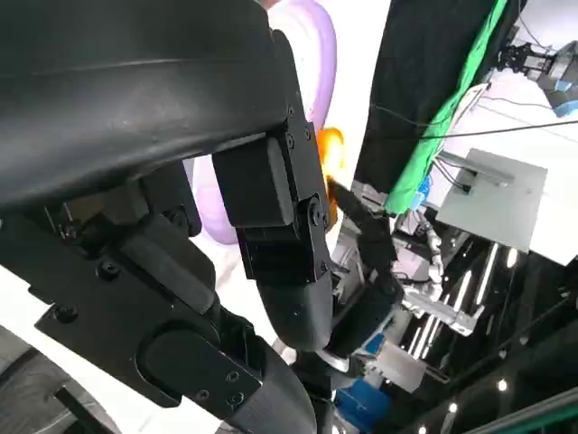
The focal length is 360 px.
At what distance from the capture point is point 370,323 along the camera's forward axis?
0.257 meters

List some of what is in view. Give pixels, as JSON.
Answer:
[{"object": "plate", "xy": [312, 46]}]
